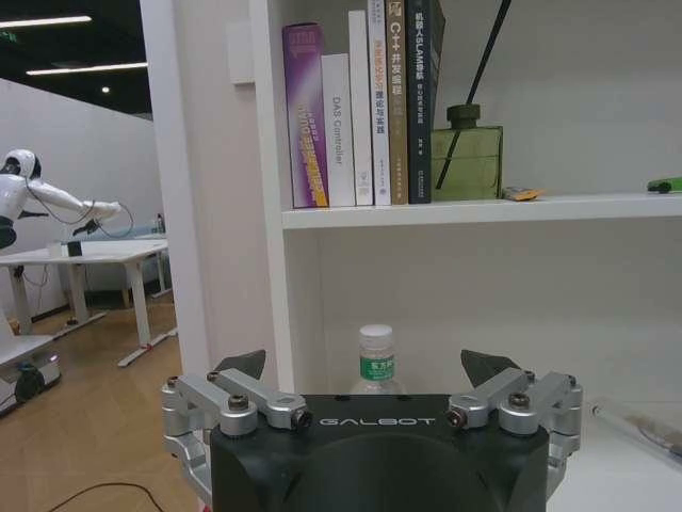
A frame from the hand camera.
Looking through the camera, point (10, 432) is about 2.04 metres away.
Looking through the camera, point (95, 333) is about 3.40 metres away.
Looking through the camera, point (93, 197) is about 4.27 metres away.
Looking through the camera, point (306, 64) is about 0.47 metres away.
